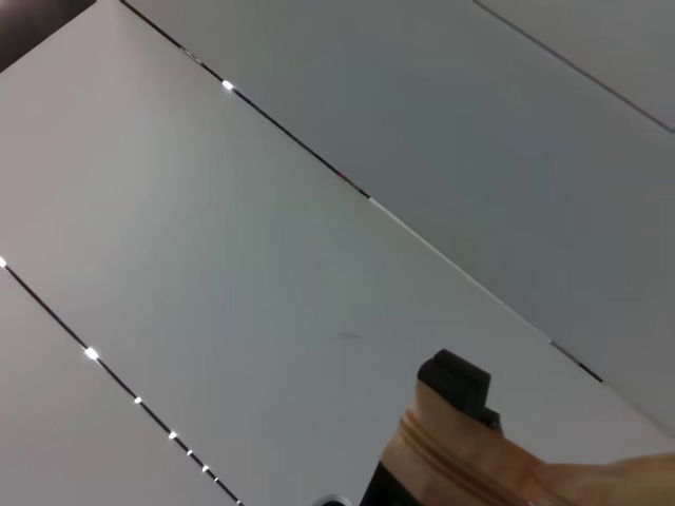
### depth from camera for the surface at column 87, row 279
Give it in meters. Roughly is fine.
0.85 meters

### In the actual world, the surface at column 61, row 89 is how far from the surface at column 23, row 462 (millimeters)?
529 millimeters

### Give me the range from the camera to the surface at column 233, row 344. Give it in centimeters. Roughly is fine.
82 centimeters

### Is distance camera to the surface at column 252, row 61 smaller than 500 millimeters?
no

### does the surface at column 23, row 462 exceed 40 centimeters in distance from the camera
yes

